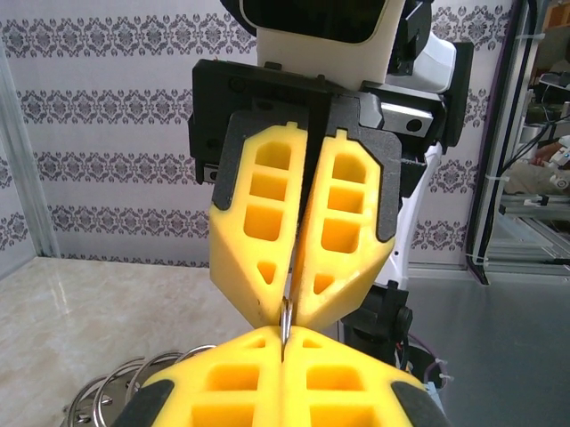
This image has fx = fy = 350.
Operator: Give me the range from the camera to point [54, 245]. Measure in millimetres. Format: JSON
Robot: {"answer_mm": 893}
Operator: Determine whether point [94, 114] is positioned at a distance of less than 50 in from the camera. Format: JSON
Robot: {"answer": true}
